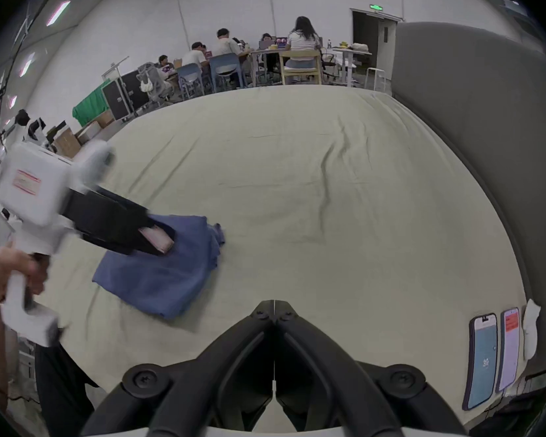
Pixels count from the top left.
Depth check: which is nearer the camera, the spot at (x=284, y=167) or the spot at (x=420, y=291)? The spot at (x=420, y=291)
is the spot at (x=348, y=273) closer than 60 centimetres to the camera Yes
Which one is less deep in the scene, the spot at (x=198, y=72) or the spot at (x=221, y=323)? The spot at (x=221, y=323)
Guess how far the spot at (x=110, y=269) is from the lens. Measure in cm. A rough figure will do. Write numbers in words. Twenty-three centimetres
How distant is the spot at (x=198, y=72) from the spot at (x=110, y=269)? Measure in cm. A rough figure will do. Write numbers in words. Three hundred fifty-five centimetres
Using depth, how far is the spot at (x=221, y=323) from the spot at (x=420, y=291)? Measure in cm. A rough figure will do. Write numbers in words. Twenty-nine centimetres
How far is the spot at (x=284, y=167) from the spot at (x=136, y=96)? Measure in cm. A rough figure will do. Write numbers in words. Five hundred eighty-two centimetres
